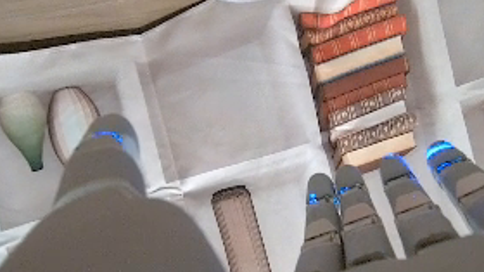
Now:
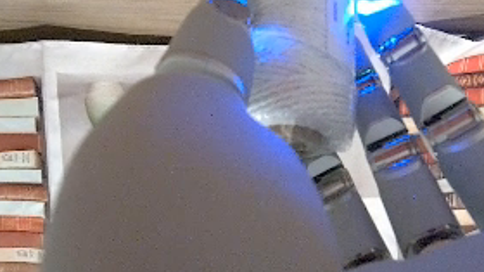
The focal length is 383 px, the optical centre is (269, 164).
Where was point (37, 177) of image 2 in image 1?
out of view
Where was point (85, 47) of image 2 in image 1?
out of view
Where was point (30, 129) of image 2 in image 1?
out of view
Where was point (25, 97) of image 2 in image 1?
out of view
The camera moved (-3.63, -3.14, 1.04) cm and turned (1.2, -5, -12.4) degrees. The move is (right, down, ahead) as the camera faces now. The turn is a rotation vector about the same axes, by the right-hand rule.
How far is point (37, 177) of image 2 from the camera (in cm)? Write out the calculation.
Same point in image 1: out of view, so can't triangulate
Depth by eye ≈ 44.8 cm
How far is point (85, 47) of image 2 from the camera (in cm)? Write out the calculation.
Same point in image 1: out of view, so can't triangulate
Depth by eye ≈ 44.0 cm
